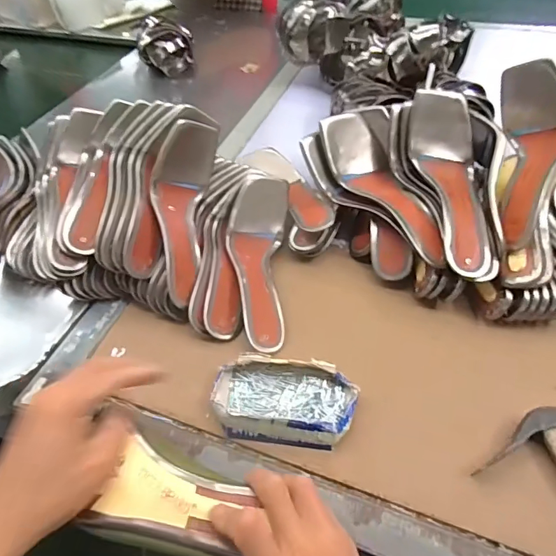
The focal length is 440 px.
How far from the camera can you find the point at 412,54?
714 millimetres

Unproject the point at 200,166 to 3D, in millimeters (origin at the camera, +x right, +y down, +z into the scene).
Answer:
(-99, -143, 558)

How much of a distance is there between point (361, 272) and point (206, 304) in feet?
0.664

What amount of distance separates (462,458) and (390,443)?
0.202 ft

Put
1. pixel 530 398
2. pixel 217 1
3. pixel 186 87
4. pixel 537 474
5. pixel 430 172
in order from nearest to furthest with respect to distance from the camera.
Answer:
pixel 537 474 → pixel 530 398 → pixel 430 172 → pixel 186 87 → pixel 217 1

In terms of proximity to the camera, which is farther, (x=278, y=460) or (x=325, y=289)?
(x=325, y=289)

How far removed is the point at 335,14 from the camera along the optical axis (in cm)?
75.9

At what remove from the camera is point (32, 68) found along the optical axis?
1391mm

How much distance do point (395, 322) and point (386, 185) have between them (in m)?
0.173

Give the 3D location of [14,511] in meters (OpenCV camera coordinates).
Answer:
(-0.153, 0.135, 0.256)

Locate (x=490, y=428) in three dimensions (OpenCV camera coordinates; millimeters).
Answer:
(198, 140, 427)

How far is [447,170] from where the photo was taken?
533 millimetres

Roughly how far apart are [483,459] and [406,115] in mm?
378

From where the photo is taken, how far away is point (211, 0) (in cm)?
122.7

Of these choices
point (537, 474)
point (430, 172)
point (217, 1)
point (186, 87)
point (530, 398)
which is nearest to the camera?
point (537, 474)

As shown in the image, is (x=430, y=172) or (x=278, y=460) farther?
(x=430, y=172)

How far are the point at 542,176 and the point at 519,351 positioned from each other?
0.626 ft

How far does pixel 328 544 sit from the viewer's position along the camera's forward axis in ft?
0.978

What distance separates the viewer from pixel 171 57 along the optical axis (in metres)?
0.941

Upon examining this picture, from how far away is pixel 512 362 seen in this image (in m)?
0.479

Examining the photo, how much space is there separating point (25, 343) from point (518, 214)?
0.596 meters

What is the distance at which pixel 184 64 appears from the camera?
0.957 meters

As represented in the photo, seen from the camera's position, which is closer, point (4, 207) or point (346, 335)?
point (346, 335)
